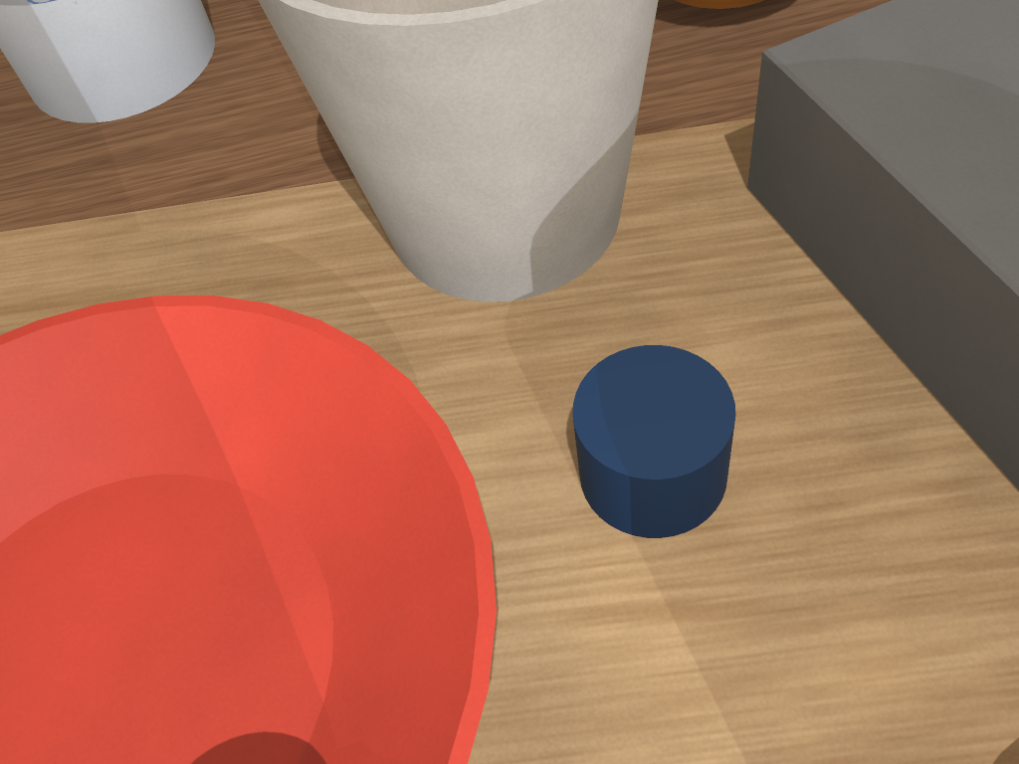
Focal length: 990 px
Prompt: Estimate the depth separation of the surface at [164, 105] relative to the surface at [580, 32]. Use millimetres.
Response: 126 mm.

Prompt: From the camera, how far is the cylinder at pixel [654, 440] in millimetres?
Response: 182 mm.

Prompt: camera to the surface at [477, 399] distance pls
Use millimetres.
Response: 221 mm.

